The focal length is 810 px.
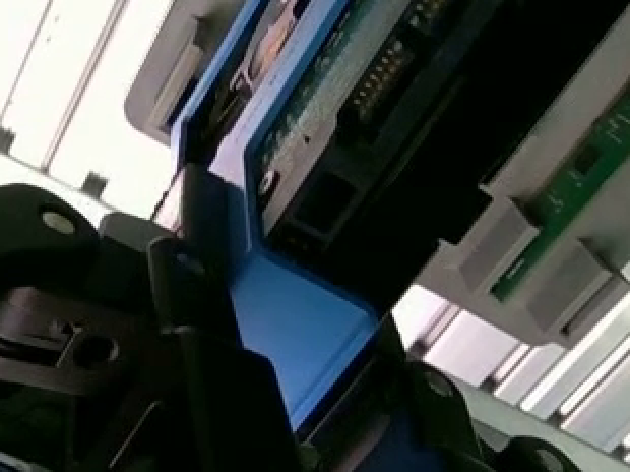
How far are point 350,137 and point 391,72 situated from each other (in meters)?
0.010

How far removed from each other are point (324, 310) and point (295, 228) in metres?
0.013

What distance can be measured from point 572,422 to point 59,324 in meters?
0.331

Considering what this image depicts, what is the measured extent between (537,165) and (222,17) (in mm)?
131

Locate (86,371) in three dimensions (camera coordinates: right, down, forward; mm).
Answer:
(-31, 18, 106)

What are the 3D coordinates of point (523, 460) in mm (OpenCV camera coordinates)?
(30, 33, 120)

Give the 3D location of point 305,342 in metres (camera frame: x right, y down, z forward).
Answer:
(-0.002, 0.017, 0.127)

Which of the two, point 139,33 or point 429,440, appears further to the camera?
point 139,33

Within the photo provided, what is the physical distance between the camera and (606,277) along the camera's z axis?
321mm

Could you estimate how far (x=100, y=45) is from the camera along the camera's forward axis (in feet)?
0.968

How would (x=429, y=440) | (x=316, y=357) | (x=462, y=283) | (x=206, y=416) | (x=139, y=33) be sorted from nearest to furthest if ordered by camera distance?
1. (x=206, y=416)
2. (x=429, y=440)
3. (x=316, y=357)
4. (x=139, y=33)
5. (x=462, y=283)

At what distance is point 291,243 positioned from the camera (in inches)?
4.89

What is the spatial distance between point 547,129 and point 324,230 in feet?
0.711

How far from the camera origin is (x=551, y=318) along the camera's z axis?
0.330 metres

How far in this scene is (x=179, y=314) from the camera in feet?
0.334

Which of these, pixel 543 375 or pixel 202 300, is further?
pixel 543 375

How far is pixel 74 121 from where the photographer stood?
0.306 meters

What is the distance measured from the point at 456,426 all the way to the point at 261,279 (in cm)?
3.5

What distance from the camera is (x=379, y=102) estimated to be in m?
0.116

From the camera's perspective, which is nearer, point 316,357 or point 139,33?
point 316,357

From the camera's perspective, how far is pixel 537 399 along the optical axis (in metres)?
0.380

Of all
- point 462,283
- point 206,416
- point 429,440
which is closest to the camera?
point 206,416

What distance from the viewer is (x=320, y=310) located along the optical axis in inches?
4.91
